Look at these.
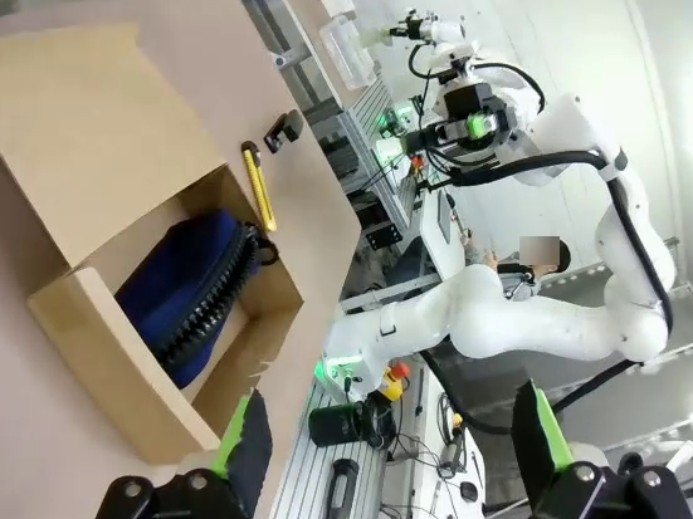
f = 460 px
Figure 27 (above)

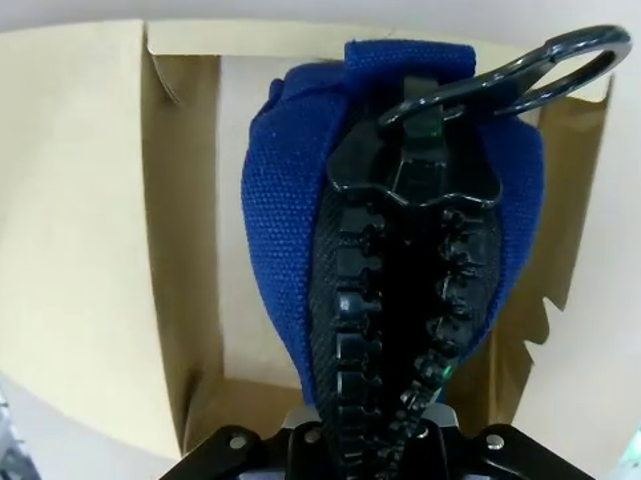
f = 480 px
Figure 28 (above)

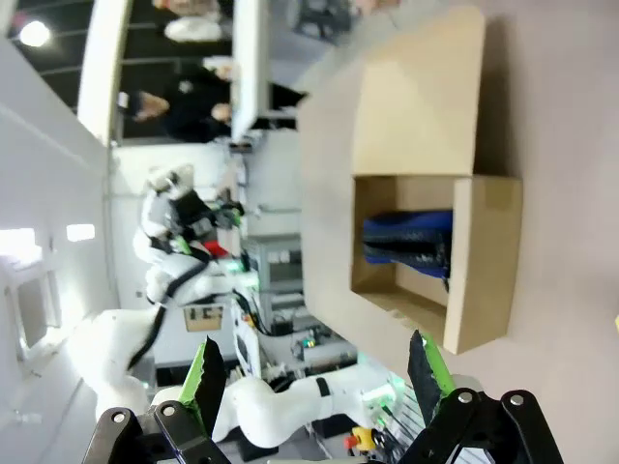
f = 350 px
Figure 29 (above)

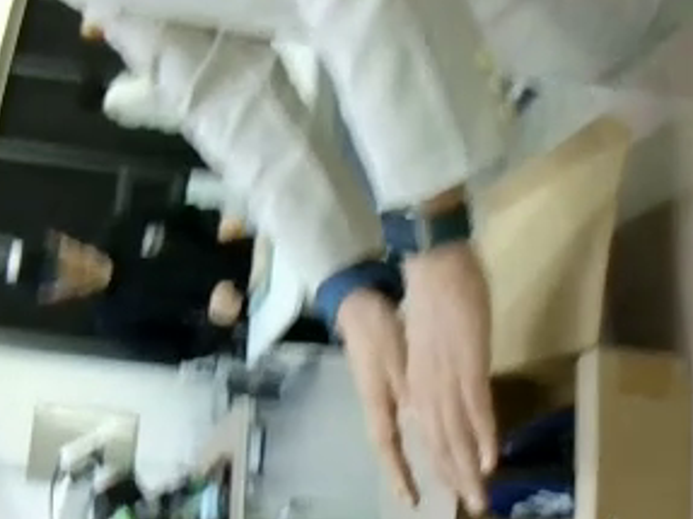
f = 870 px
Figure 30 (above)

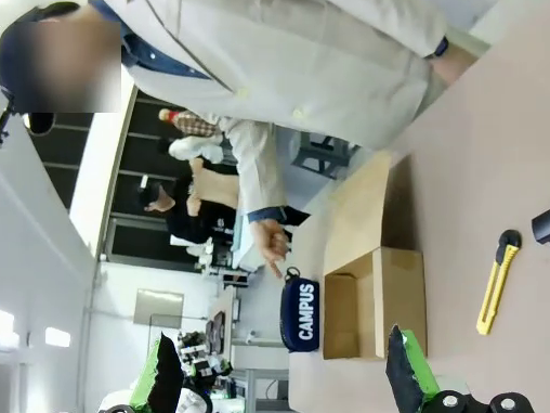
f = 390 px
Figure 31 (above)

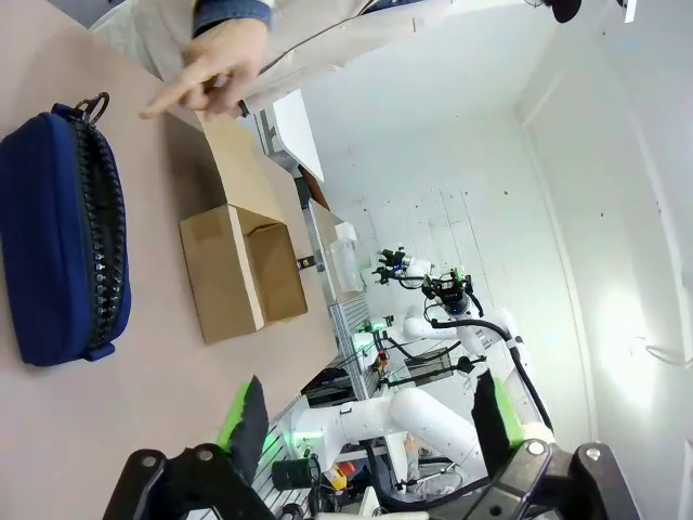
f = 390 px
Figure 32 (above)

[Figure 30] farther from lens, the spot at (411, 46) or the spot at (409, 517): The spot at (409, 517).
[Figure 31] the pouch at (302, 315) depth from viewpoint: 104cm.
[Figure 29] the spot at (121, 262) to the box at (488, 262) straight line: 588cm.
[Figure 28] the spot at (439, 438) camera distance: 10cm.
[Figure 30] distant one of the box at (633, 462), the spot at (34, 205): The spot at (34, 205).
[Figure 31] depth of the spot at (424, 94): 75cm.
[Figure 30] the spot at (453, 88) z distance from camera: 54cm.
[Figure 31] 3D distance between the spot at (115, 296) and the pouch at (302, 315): 544cm.
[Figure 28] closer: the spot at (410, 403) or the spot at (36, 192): The spot at (410, 403).
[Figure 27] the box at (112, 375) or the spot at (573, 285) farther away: The spot at (573, 285).
